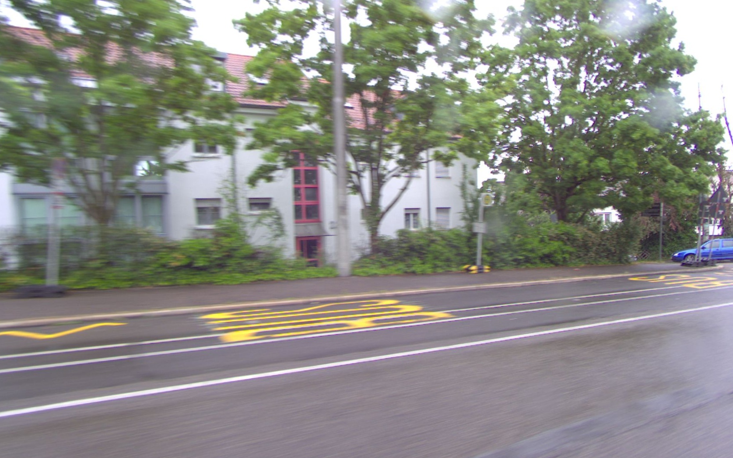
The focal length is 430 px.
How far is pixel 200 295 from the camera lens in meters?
8.50

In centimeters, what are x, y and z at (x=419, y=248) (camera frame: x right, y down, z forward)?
(170, 61, 1398)

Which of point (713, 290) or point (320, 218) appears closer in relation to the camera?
point (713, 290)

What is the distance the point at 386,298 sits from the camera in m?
9.15

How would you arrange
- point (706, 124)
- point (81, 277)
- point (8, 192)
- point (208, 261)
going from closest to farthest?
point (81, 277) < point (208, 261) < point (8, 192) < point (706, 124)

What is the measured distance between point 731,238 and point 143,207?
3194 centimetres

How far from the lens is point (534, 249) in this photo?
632 inches

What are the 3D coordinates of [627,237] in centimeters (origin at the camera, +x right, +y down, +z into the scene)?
(1137, 35, 1892)

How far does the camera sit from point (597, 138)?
16450 mm

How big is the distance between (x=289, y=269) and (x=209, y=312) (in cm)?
386

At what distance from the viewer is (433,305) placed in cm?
853

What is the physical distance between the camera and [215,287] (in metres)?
9.70

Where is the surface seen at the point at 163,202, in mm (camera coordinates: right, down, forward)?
(-7422, -933, 15705)

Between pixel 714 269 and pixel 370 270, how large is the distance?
1381cm

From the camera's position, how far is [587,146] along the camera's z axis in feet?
62.1

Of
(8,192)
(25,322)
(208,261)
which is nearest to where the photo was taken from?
(25,322)

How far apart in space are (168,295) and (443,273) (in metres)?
7.75

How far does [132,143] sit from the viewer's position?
35.0 feet

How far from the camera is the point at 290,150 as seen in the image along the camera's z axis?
1217 cm

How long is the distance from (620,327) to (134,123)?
35.5ft

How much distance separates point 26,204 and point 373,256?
11.6 m

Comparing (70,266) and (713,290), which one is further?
(713,290)
